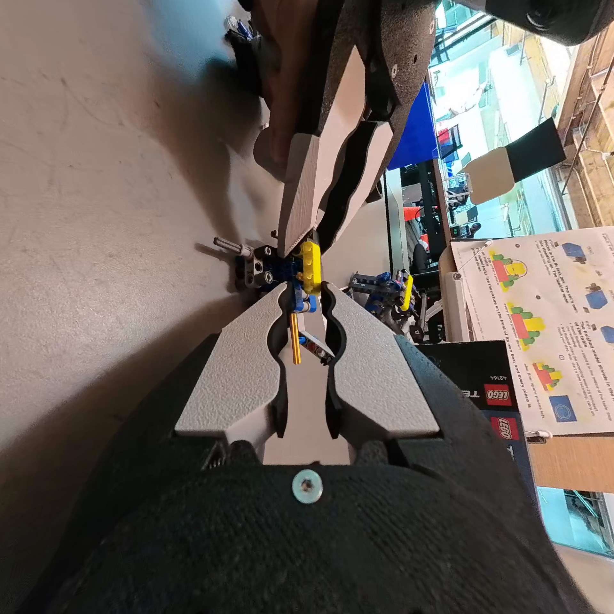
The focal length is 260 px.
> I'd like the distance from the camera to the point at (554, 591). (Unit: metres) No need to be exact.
I'd say 0.04 m.
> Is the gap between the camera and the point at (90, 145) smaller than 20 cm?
yes
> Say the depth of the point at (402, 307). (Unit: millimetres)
It's roughly 273 mm from the lens.
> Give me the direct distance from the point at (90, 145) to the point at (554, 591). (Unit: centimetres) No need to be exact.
My estimate is 18 cm.
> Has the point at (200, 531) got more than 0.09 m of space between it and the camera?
no
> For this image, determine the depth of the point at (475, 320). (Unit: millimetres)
Close to 370 mm.
